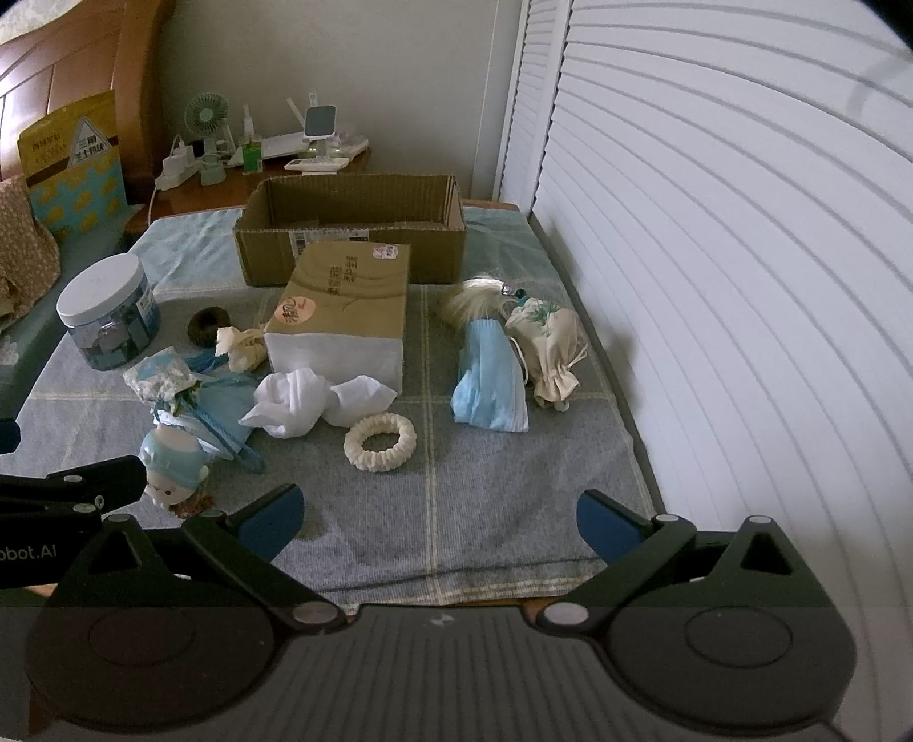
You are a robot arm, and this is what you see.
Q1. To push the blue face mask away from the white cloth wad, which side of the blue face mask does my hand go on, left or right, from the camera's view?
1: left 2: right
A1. 1

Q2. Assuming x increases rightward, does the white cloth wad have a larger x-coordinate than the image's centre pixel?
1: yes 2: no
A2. 2

